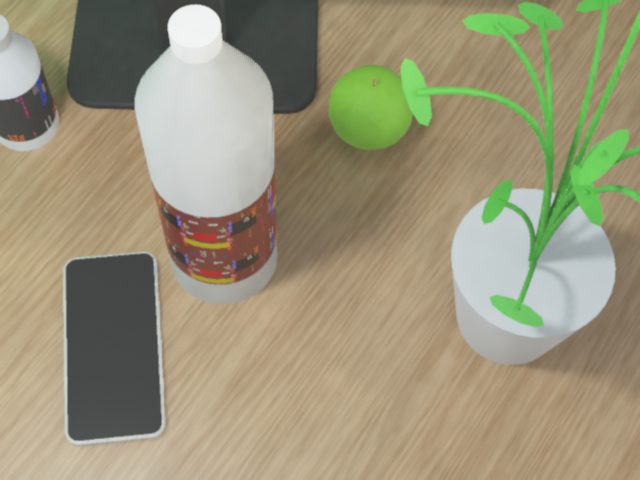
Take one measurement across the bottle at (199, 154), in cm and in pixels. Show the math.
True size ≈ 8.4 cm
Opposite edges: (146, 156), (273, 152)
Apparent size = sqrt((273 - 146)^2 + (156 - 152)^2) = 127 px
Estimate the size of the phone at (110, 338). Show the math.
True size ≈ 15.5 cm
Opposite edges: (106, 255), (116, 442)
Apparent size = sqrt((116 - 106)^2 + (442 - 255)^2) = 187 px
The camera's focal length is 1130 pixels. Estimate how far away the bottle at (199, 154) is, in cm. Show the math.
Distance from the camera = focal length * true size / apparent size = 1130 * 8.4 / 127 = 74.7 cm
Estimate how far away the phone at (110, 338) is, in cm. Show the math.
Distance from the camera = focal length * true size / apparent size = 1130 * 15.5 / 187 = 93.7 cm
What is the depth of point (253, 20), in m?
1.020
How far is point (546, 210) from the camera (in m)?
0.736
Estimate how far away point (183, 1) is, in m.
0.934
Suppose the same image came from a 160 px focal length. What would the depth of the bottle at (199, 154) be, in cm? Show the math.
Distance from the camera = focal length * true size / apparent size = 160 * 8.4 / 127 = 10.6 cm
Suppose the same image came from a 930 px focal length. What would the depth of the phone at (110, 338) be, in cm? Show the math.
Distance from the camera = focal length * true size / apparent size = 930 * 15.5 / 187 = 77.1 cm
